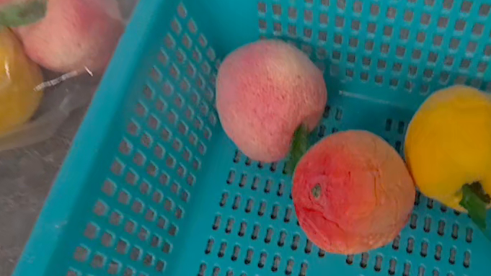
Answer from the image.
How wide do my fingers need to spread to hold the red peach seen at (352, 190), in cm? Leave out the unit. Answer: 6.9
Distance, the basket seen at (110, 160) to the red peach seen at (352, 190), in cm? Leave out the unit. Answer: 12.6
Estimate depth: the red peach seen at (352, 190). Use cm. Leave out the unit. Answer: 26.2
